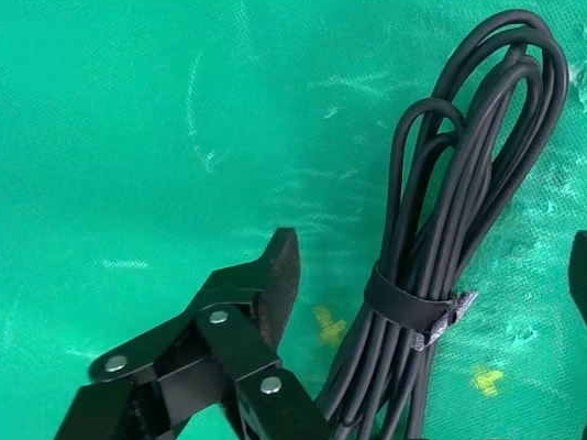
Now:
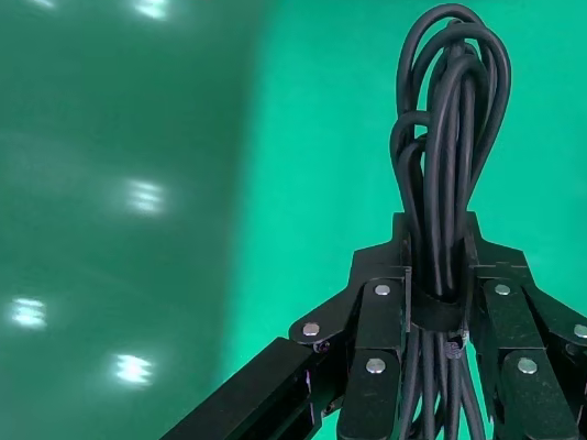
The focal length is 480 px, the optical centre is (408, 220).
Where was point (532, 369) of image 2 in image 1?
on the gripper
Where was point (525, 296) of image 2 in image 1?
on the gripper
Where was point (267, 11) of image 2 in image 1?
out of view
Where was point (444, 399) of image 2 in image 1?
moved
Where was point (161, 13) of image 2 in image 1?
out of view
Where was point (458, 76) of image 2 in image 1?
moved
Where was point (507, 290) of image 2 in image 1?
on the gripper
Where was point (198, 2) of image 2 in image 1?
out of view
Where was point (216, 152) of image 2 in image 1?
out of view
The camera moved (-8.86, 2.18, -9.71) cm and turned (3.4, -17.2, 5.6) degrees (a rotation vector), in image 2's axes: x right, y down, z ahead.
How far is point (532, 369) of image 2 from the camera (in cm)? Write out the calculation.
Same point in image 1: it moves with the camera, so can't triangulate
Depth by eye: about 9.3 cm
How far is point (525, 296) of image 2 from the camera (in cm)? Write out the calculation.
Same point in image 1: it moves with the camera, so can't triangulate
Depth by eye: about 12.4 cm
